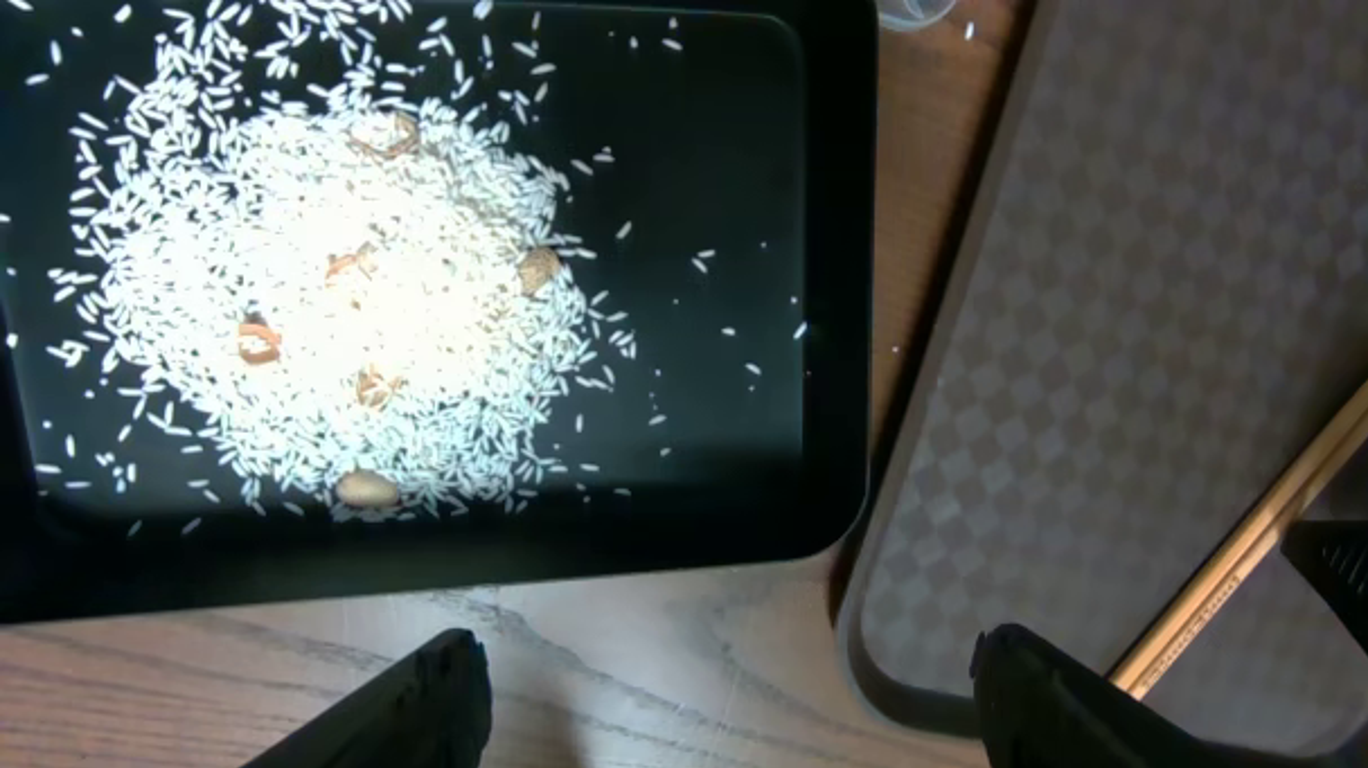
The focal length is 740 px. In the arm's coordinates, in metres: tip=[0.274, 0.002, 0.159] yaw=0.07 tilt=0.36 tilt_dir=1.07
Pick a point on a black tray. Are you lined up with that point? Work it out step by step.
Black tray: pixel (733, 120)
Spot straight below the gripper: (629, 431)
Offset right in the image ~ 0.035 m
Offset up in the image ~ 0.106 m
Image right, in the arm's axes = (cos(yaw), sin(yaw)) = (cos(0.07), sin(0.07)) = (0.998, 0.070)
Image up, in the arm's axes = (-sin(yaw), cos(yaw)) = (-0.070, 0.998)
Move = offset right * image right + offset up * image up = 0.035 * (0.998, 0.070) + 0.106 * (-0.070, 0.998) = (0.028, 0.108) m
Goal = tip + move = (0.274, 0.002) + (0.028, 0.108) = (0.302, 0.110) m
Distance to move = sqrt(0.028**2 + 0.108**2) = 0.112 m
Lined up (within 0.02 m)? 0.112 >= 0.02, so no
